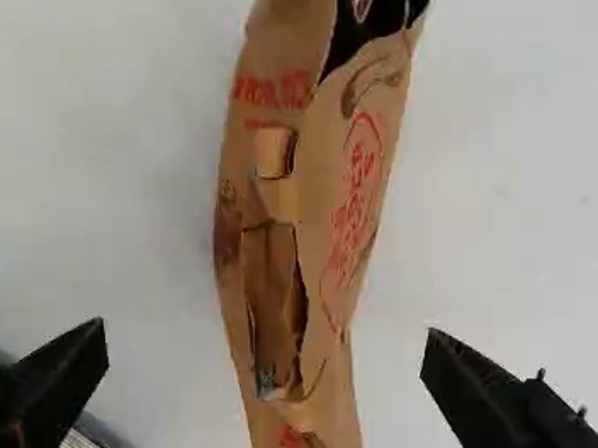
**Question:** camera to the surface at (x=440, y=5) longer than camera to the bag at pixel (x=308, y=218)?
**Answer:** yes

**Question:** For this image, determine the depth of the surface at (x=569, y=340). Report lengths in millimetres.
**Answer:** 612

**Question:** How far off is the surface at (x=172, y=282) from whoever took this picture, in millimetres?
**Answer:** 536

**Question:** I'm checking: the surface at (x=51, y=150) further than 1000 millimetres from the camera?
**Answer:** no

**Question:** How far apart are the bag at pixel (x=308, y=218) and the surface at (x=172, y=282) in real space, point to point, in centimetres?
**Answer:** 39.2

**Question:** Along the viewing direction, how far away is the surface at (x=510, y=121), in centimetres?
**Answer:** 51.2

